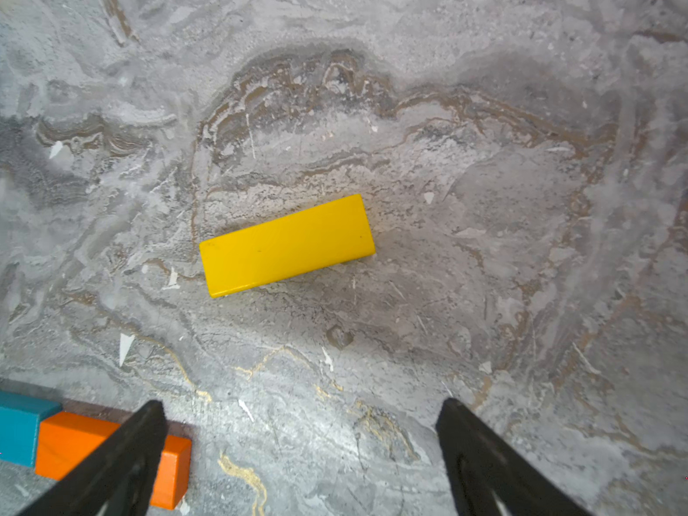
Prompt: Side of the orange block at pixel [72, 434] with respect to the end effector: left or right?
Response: left

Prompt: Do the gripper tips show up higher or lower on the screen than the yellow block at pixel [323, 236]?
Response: lower

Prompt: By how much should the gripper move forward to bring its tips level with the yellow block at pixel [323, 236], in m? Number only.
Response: 0.077

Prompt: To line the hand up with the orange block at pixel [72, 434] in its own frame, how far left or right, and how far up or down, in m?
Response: left by 0.135; down by 0.076

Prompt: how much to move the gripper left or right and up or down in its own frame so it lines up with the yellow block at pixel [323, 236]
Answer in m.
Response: right by 0.008; up by 0.026

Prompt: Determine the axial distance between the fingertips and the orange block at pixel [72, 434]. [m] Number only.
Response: 0.043

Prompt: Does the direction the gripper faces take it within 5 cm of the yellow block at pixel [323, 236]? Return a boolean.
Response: true

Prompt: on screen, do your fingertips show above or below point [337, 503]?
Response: above

